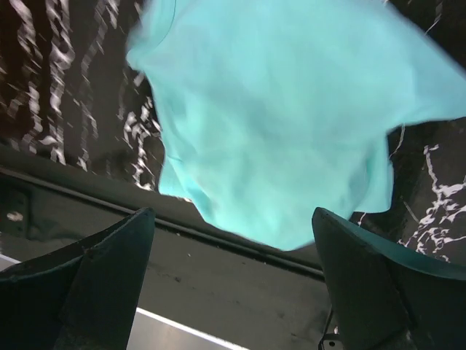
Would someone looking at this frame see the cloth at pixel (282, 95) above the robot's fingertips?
Yes.
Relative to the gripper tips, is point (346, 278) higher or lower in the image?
Lower.
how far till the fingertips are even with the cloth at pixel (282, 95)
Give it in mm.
About 136 millimeters.
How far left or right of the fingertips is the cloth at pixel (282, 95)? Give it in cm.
4.3 centimeters right.
